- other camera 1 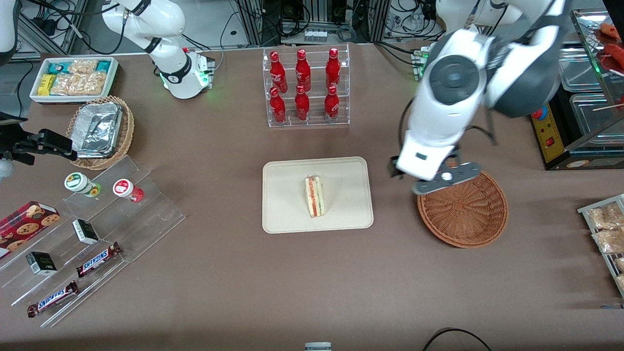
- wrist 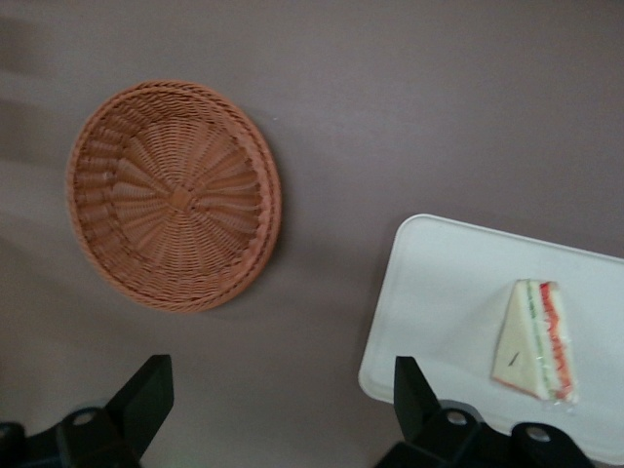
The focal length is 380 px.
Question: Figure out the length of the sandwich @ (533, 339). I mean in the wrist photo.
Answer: 13.9 cm.

